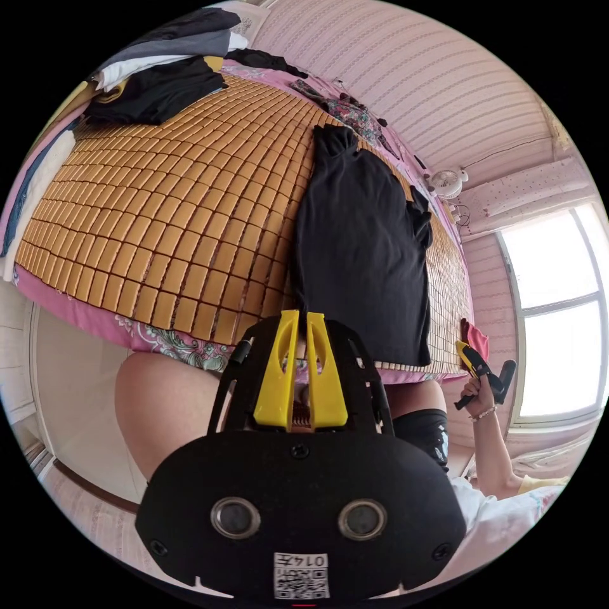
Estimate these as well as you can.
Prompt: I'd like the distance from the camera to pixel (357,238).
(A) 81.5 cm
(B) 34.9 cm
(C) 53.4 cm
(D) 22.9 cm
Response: (B) 34.9 cm

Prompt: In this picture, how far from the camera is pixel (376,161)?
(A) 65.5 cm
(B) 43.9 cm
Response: (B) 43.9 cm

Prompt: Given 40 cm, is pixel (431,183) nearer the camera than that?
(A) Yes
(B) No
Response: (B) No

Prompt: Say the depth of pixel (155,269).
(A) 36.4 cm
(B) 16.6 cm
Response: (B) 16.6 cm

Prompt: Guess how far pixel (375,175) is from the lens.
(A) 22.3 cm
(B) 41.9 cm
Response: (B) 41.9 cm

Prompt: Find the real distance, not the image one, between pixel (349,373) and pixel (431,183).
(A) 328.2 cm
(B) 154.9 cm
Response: (B) 154.9 cm

